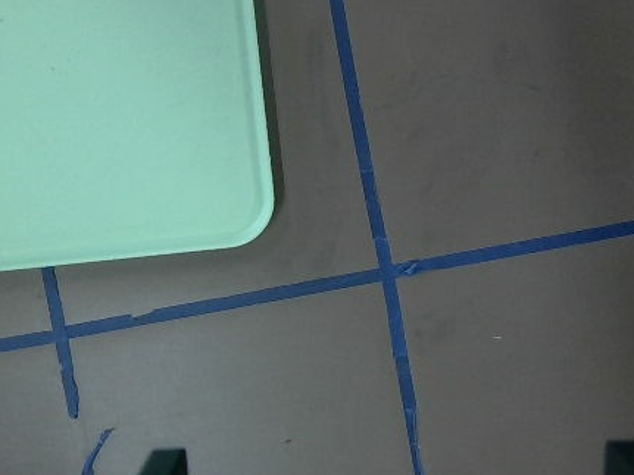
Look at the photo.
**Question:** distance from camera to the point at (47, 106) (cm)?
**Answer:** About 49.7 centimeters.

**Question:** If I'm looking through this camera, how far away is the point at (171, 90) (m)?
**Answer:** About 0.494 meters.

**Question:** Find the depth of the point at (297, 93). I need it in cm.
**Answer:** About 49.2 centimeters.

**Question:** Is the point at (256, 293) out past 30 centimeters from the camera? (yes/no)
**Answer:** Yes.

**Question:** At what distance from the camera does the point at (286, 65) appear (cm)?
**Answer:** About 49.1 centimeters.

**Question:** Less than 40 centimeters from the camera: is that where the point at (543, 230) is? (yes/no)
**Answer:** No.

